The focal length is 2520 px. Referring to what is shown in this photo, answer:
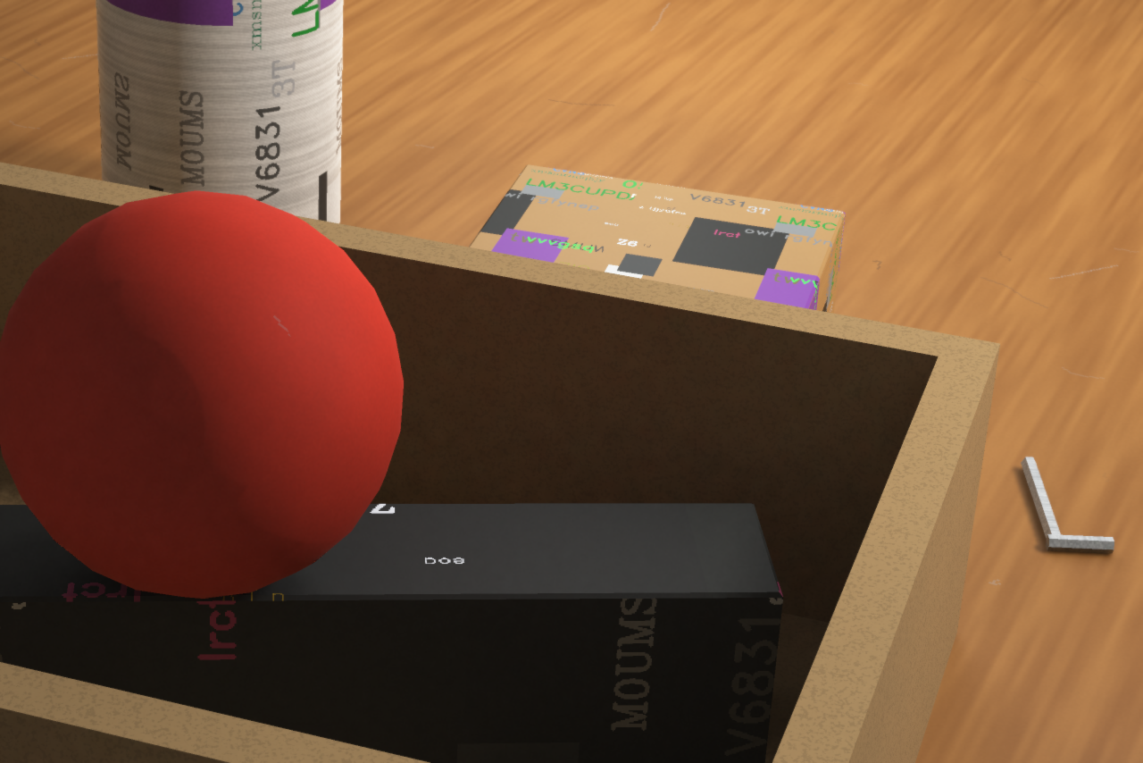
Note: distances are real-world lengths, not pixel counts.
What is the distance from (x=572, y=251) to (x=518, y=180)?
0.154 ft

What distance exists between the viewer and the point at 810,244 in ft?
2.14

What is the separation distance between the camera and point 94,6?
92.5 cm

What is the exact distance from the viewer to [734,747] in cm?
51.8

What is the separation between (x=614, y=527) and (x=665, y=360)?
5.4 centimetres

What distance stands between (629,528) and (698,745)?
4.7cm

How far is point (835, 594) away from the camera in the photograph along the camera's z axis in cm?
57.4

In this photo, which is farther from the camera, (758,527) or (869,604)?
(758,527)

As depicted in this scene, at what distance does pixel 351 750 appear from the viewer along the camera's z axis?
403 mm

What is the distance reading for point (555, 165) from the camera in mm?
816

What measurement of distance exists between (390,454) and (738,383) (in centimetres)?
10.9

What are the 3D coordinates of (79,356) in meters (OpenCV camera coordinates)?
(-0.088, -0.004, 0.449)

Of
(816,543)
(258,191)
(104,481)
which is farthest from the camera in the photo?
(258,191)

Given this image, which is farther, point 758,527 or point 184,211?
point 758,527

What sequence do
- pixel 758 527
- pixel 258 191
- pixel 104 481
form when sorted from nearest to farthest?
pixel 104 481 → pixel 758 527 → pixel 258 191

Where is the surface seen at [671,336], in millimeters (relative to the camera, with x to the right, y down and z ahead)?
(22, -10, 558)

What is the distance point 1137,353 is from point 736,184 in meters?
0.15

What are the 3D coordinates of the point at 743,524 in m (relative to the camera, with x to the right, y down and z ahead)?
(0.036, 0.030, 0.525)

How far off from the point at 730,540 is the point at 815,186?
31.2cm

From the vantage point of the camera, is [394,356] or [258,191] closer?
[394,356]

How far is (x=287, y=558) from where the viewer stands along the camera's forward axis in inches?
18.32

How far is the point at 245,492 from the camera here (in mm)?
449

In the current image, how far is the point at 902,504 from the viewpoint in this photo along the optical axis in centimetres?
48.3
